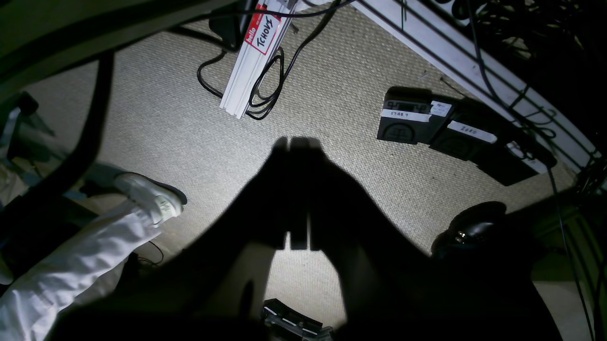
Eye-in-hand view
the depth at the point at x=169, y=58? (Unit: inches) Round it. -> I'd estimate 25 in.
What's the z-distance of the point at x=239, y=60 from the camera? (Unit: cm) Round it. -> That's 55 cm.
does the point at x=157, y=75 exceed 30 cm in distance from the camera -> yes
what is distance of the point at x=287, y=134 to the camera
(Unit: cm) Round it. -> The depth is 69 cm.
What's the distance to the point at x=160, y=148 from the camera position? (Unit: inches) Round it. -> That's 34 in.
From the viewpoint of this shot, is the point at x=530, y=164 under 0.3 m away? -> no
